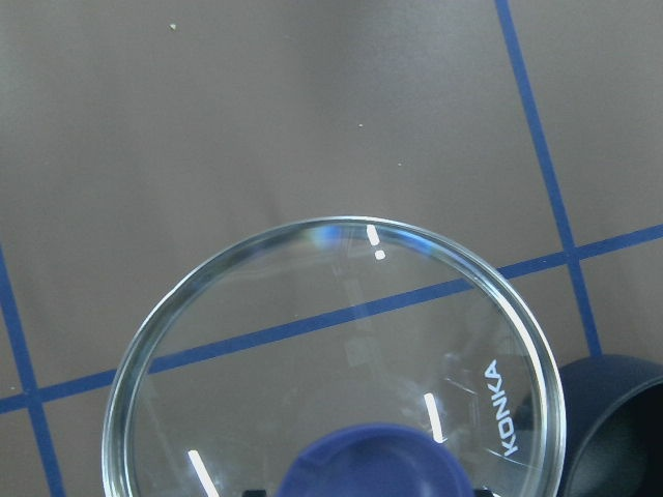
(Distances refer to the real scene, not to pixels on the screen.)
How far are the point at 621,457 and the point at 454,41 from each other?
1.117 ft

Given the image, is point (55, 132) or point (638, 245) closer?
point (55, 132)

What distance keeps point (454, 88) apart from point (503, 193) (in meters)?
0.09

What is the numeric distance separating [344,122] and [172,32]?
13.8cm

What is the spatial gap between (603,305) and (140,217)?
0.35 meters

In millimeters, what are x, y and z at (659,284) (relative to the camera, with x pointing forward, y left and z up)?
(375, -256, -26)

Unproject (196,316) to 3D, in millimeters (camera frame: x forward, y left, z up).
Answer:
(340, 96, -47)

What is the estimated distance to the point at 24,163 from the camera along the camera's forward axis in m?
0.33

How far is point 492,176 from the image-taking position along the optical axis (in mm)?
363

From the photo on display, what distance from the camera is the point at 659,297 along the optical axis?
1.228 ft

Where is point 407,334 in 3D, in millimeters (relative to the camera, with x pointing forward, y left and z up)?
(341, -54, -60)

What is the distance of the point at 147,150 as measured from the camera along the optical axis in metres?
0.34

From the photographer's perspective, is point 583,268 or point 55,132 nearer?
point 55,132

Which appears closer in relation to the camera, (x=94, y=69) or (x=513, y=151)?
(x=94, y=69)

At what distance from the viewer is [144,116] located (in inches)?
13.36

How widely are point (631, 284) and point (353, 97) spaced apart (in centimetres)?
25.8

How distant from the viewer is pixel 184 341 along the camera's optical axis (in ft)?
1.11

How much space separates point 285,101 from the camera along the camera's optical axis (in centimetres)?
34.9

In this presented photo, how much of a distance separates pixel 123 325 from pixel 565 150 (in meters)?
0.35

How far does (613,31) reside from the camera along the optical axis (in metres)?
0.37

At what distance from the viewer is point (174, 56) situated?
0.34m
